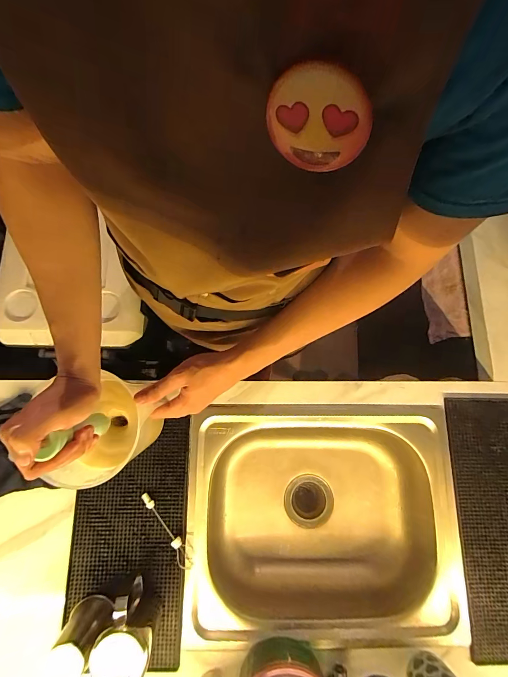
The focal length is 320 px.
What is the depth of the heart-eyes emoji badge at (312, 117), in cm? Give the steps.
Edge pixels: (317, 61), (318, 173)
Actual size ≈ 6.0 cm
Apparent size = √((318 - 317)² + (173 - 61)²) = 112 px
Distance from the camera = focal length × actual size / apparent size = 320 × 6.0 / 112 = 17.1 cm
